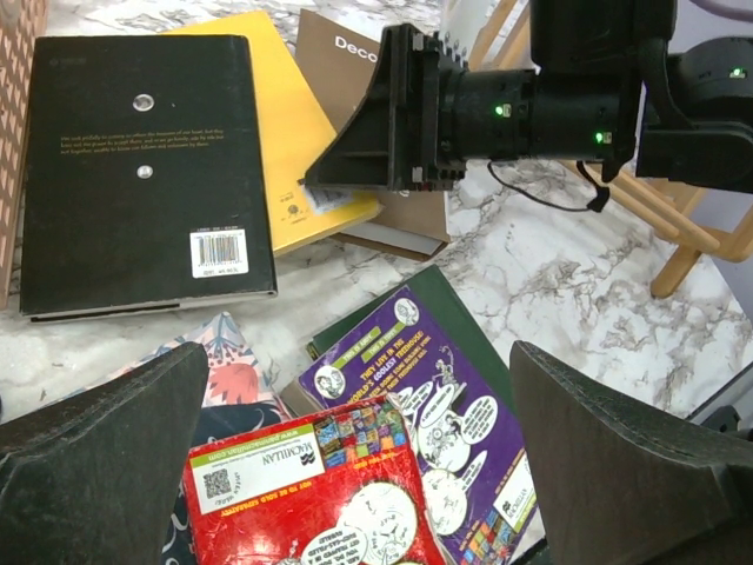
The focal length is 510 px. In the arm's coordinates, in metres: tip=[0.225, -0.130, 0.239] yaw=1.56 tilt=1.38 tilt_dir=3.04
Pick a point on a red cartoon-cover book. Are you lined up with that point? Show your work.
Red cartoon-cover book: at (301, 489)
Spot straight below the gripper: (238, 444)
Offset right in the picture ≈ 0.037 m
Offset up in the picture ≈ -0.021 m
Picture right, in the arm's axes = (cos(yaw), sin(yaw)) = (cos(1.56), sin(1.56)) = (0.011, 1.000)
Picture up, in the arm's axes = (-sin(yaw), cos(yaw)) = (-1.000, 0.011)
Move = offset right * picture right + offset up * picture up = 0.037 * (0.011, 1.000) + (-0.021) * (-1.000, 0.011) = (0.021, 0.037) m
Target = tip + move = (0.225, -0.130) + (0.021, 0.037) = (0.246, -0.093) m
Distance to move = sqrt(0.021^2 + 0.037^2) = 0.043 m
Lined up (within 0.02 m)? 0.043 >= 0.02, so no
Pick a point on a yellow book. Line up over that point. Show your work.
Yellow book: at (312, 214)
Spot straight below the gripper: (238, 444)
Offset right in the picture ≈ 0.036 m
Offset up in the picture ≈ 0.170 m
Picture right, in the arm's axes = (cos(yaw), sin(yaw)) = (cos(1.56), sin(1.56)) = (0.011, 1.000)
Picture up, in the arm's axes = (-sin(yaw), cos(yaw)) = (-1.000, 0.011)
Move = offset right * picture right + offset up * picture up = 0.036 * (0.011, 1.000) + 0.170 * (-1.000, 0.011) = (-0.170, 0.038) m
Target = tip + move = (0.225, -0.130) + (-0.170, 0.038) = (0.055, -0.092) m
Distance to move = sqrt((-0.170)^2 + 0.038^2) = 0.174 m
Lined up before the move (within 0.02 m)? 0.174 >= 0.02, so no
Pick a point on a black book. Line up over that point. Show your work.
Black book: at (146, 223)
Spot straight below the gripper: (238, 444)
Offset right in the picture ≈ -0.071 m
Offset up in the picture ≈ 0.140 m
Picture right, in the arm's axes = (cos(yaw), sin(yaw)) = (cos(1.56), sin(1.56)) = (0.011, 1.000)
Picture up, in the arm's axes = (-sin(yaw), cos(yaw)) = (-1.000, 0.011)
Move = offset right * picture right + offset up * picture up = -0.071 * (0.011, 1.000) + 0.140 * (-1.000, 0.011) = (-0.141, -0.069) m
Target = tip + move = (0.225, -0.130) + (-0.141, -0.069) = (0.084, -0.199) m
Distance to move = sqrt((-0.141)^2 + (-0.069)^2) = 0.157 m
Lined up before the move (within 0.02 m)? 0.157 >= 0.02, so no
